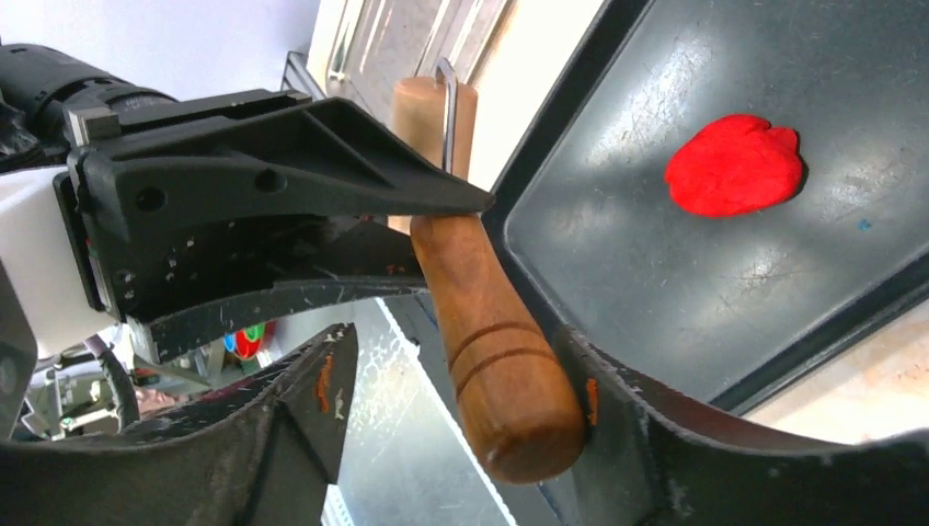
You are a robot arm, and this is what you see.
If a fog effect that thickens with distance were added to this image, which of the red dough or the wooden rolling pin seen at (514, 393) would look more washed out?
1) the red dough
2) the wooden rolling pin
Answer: 1)
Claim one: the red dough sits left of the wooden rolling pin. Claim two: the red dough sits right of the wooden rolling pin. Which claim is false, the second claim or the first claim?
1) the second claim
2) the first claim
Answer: 2)
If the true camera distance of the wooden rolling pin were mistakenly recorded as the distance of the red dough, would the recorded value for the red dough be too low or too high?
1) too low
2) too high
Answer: 1)
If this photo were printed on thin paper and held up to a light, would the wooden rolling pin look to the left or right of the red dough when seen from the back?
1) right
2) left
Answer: 1)
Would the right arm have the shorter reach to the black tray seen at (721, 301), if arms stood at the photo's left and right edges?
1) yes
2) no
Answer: 1)
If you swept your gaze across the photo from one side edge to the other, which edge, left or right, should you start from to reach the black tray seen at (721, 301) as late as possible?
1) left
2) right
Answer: 1)
